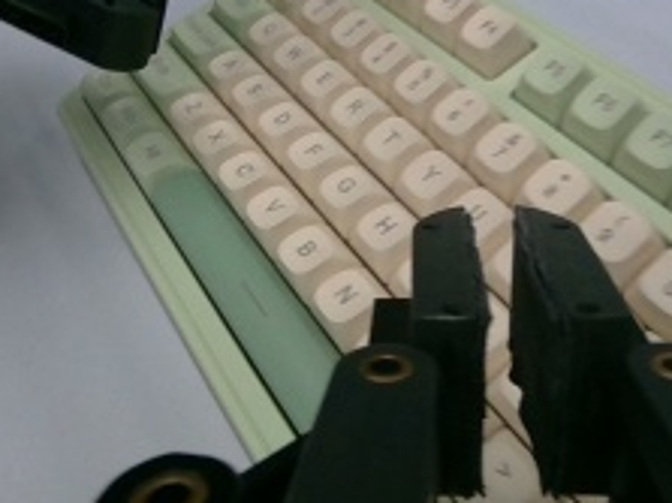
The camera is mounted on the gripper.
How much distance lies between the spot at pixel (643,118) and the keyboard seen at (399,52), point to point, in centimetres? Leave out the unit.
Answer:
7.8
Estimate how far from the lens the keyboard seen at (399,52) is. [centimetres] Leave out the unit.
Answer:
20.0
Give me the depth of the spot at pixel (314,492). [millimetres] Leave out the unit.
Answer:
52
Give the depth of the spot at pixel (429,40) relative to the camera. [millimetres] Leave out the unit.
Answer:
208
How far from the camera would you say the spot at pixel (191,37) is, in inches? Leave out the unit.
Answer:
9.6
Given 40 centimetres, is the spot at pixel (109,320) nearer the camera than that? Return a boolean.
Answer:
true
